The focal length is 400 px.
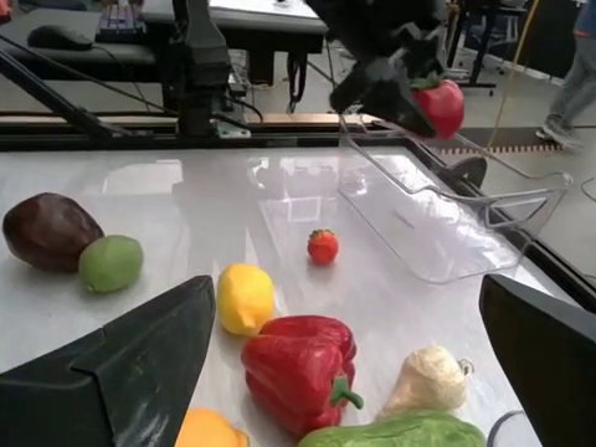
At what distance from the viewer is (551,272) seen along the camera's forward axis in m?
0.436

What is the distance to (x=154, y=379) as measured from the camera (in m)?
0.075

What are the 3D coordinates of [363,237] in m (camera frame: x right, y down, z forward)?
(0.078, 0.017, 0.479)

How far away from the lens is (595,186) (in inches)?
102.23

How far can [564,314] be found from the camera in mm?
78

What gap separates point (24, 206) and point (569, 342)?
416 mm

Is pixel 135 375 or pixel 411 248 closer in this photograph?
pixel 135 375

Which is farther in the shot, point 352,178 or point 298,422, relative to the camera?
point 352,178

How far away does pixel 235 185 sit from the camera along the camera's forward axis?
1.868ft

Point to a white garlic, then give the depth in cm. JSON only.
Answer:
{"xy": [430, 380], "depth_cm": 27.6}

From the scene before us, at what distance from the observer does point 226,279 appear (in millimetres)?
339

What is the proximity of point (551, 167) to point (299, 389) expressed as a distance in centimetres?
319.0

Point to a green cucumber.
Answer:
(406, 436)

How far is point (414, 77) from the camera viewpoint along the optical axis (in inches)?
17.31

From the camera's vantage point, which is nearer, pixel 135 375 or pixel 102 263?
pixel 135 375

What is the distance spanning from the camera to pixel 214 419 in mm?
230

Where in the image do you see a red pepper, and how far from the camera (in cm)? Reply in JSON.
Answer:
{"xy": [299, 360], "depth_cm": 25.0}

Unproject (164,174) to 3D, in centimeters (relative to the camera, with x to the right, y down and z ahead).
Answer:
(-19.0, -7.0, 57.9)

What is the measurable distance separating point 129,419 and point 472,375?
31.5cm

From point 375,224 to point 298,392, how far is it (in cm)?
29.7

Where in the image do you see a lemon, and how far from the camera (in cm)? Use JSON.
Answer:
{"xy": [243, 298], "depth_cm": 32.4}
